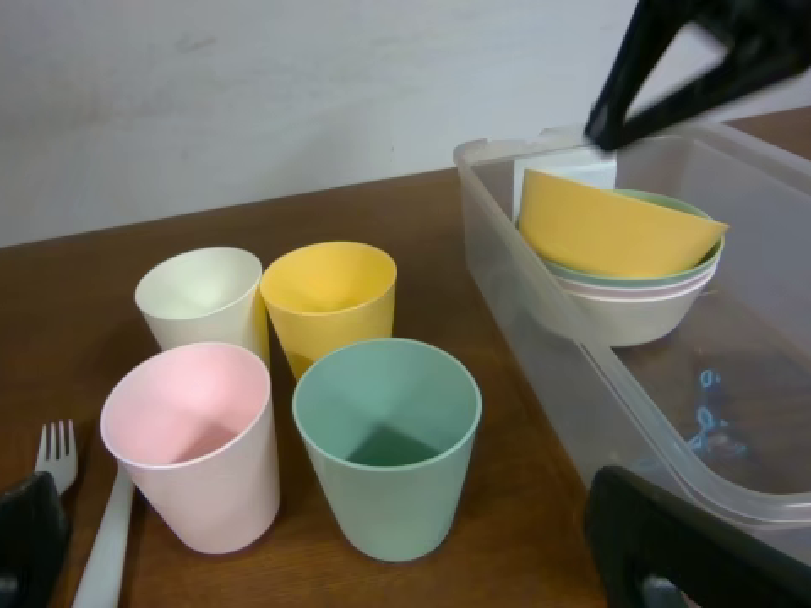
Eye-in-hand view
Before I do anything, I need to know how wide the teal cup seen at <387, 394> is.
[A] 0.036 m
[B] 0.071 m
[B]
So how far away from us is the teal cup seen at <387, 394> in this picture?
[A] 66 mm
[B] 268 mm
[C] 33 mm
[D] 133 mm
[B]
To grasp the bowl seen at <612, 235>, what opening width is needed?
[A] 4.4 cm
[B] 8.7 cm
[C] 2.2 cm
[A]
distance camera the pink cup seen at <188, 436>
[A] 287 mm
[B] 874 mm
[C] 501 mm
[A]
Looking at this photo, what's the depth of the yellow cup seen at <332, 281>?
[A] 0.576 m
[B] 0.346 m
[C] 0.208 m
[B]
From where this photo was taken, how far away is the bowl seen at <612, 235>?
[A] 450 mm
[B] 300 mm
[B]
